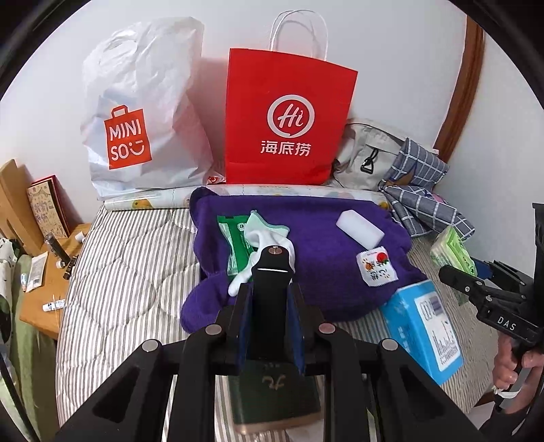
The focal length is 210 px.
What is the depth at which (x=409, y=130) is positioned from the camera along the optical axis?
1.590 feet

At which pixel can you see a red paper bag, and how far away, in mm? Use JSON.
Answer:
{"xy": [289, 119], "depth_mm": 327}

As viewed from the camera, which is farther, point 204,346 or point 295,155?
point 295,155

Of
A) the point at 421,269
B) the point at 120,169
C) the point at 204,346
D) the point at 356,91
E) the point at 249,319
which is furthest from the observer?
the point at 356,91

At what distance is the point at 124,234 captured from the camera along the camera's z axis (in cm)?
30.1

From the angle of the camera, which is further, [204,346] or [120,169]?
[120,169]

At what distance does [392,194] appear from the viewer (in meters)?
0.394

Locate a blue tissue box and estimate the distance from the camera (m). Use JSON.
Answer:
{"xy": [423, 332], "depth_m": 0.193}

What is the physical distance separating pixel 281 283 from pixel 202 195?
25.3 cm

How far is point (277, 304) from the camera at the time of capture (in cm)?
11.7

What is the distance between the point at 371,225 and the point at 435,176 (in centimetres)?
33.6

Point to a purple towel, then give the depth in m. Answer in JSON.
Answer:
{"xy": [306, 238], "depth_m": 0.343}

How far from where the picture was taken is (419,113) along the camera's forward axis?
17.20 inches

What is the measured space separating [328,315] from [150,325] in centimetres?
22.5

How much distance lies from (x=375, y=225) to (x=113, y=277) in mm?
457

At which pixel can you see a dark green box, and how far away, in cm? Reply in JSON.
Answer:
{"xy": [275, 398], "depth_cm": 13.9}

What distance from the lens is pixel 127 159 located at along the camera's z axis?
266 millimetres

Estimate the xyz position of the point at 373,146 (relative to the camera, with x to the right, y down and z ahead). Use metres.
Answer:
(0.234, -0.200, 0.393)

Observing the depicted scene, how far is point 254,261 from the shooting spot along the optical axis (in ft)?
0.842

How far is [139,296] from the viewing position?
0.791 ft

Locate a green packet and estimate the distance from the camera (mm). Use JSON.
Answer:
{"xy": [233, 238], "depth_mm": 312}

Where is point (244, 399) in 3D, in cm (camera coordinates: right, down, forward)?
(-2.1, 13.7, 13.6)

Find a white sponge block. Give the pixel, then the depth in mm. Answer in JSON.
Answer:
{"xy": [359, 228], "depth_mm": 335}
